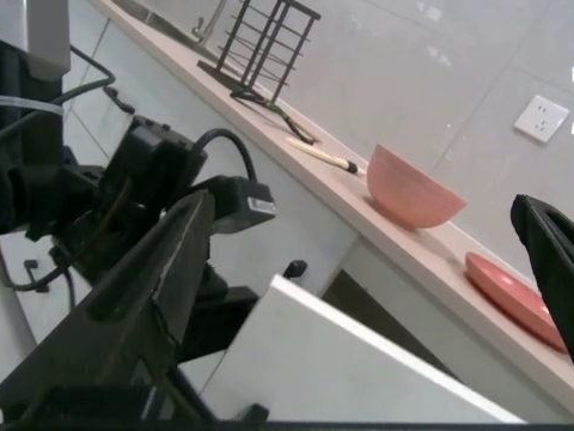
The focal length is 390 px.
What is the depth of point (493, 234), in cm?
90.2
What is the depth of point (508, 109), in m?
0.910
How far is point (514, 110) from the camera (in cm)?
90.1
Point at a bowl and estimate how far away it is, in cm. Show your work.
Pixel: (414, 201)
Opposite edges: (367, 170), (445, 222)
Apparent size = sqrt((445 - 367)^2 + (222 - 170)^2) = 94 px
Physical size ≈ 12.0 cm
Depth = focal length * physical size / apparent size = 390 * 12.0 / 94 = 49.8 cm
